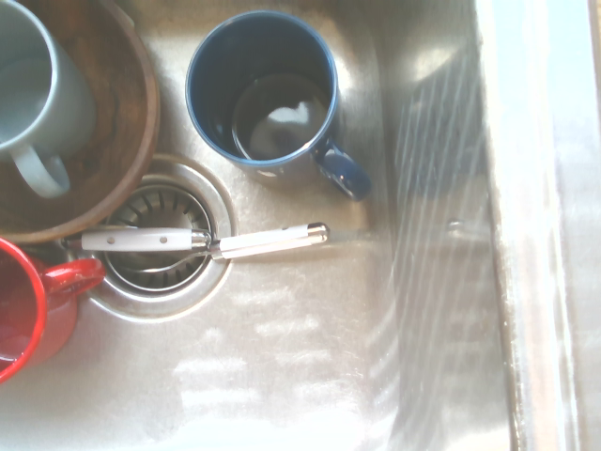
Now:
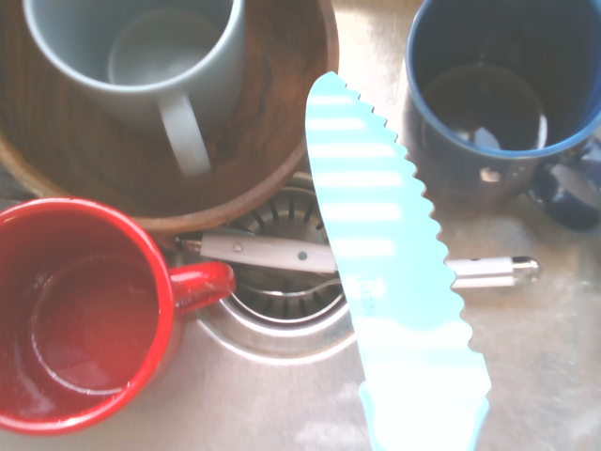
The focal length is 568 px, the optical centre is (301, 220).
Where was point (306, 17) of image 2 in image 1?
[133, 57]
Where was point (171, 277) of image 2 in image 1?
[46, 275]
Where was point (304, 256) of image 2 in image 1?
[165, 240]
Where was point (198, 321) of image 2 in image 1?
[90, 299]
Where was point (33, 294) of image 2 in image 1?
out of view
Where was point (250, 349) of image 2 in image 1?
[132, 314]
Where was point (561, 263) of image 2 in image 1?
[356, 220]
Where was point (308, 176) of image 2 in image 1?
[161, 177]
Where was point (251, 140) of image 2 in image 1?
[109, 156]
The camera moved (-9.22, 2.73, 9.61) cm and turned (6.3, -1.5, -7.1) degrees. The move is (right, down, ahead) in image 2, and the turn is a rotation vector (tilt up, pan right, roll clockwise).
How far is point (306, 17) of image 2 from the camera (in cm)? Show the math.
Match in image 1: (133, 57)
Lens distortion: small
Without the rotation = (133, 57) rotated by (-6.3, 1.5, 7.1) degrees = (170, 106)
Shift in x = 170 − 306 = -136 px
Pixels from centre = 170 − 301 = -131 px
Depth = (focal length × move right − pixels from centre × move ahead) ÷ shift = (568 × (-9.22) − (-131) × 9.61) ÷ (-136) = (-5236.96 − (-1258.91)) ÷ (-136) = -3978.05 ÷ (-136) = 29.3 cm
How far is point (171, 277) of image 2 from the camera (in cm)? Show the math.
Match in image 1: (46, 275)
Lens distortion: small
Without the rotation = (46, 275) rotated by (-6.3, 1.5, 7.1) degrees = (52, 306)
Shift in x = 52 − 171 = -119 px
Pixels from centre = 52 − 301 = -249 px
Depth = (focal length × move right − pixels from centre × move ahead) ÷ shift = (568 × (-9.22) − (-249) × 9.61) ÷ (-119) = (-5236.96 − (-2392.89)) ÷ (-119) = -2844.07 ÷ (-119) = 23.9 cm
